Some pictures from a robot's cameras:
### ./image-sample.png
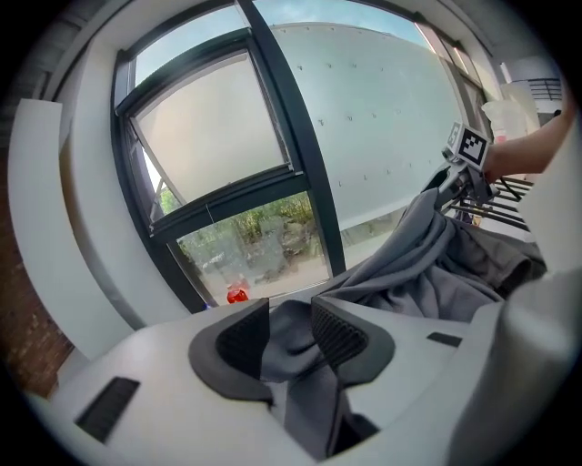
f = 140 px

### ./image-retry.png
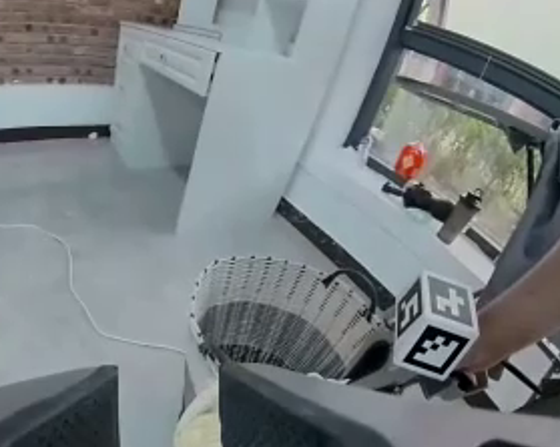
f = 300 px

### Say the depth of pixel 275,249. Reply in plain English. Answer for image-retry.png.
Pixel 275,249 sits about 1438 mm away.

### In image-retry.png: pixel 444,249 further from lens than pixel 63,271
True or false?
True

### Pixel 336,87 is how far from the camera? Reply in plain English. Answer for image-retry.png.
It's roughly 1352 mm from the lens.

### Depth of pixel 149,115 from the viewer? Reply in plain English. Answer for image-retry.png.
1426 mm or so.

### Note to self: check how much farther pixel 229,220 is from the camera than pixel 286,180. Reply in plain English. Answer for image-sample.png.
157 mm, approximately.

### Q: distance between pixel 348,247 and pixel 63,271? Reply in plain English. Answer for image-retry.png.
Approximately 1188 mm.

